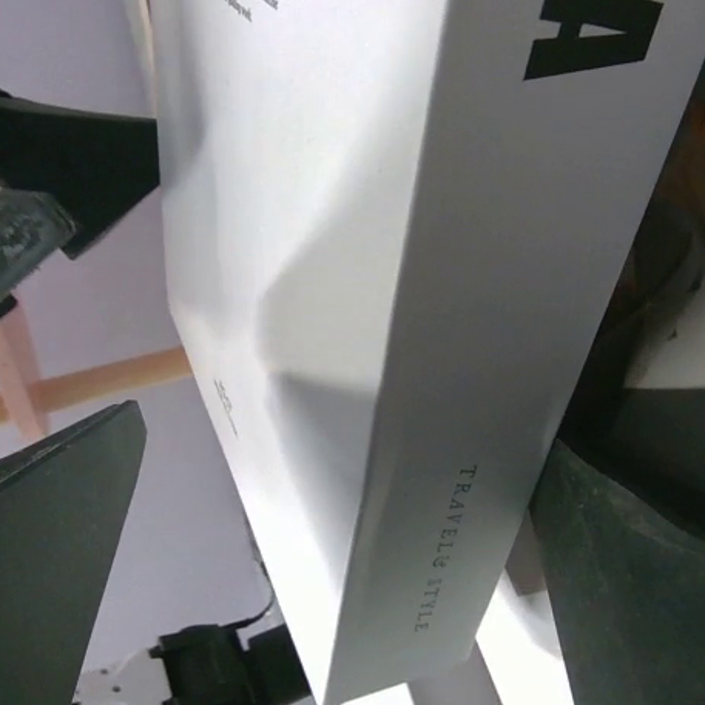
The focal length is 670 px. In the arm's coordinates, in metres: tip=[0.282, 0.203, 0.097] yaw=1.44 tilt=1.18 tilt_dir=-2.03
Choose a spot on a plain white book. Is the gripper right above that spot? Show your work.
Plain white book: at (406, 188)
Where the gripper would land: (327, 420)
Gap right in the picture ≈ 0.040 m
Gap up in the picture ≈ 0.068 m
Picture right, in the arm's axes = (cos(yaw), sin(yaw)) = (cos(1.44), sin(1.44)) = (0.130, 0.991)
Picture up, in the arm's axes = (-sin(yaw), cos(yaw)) = (-0.991, 0.130)
Move = gap right * picture right + gap up * picture up = 0.040 * (0.130, 0.991) + 0.068 * (-0.991, 0.130) = (-0.062, 0.048) m
Target = tip + move = (0.282, 0.203) + (-0.062, 0.048) = (0.220, 0.251) m
Distance to move = sqrt((-0.062)^2 + 0.048^2) = 0.078 m
Lined up (within 0.02 m)? 0.078 >= 0.02, so no
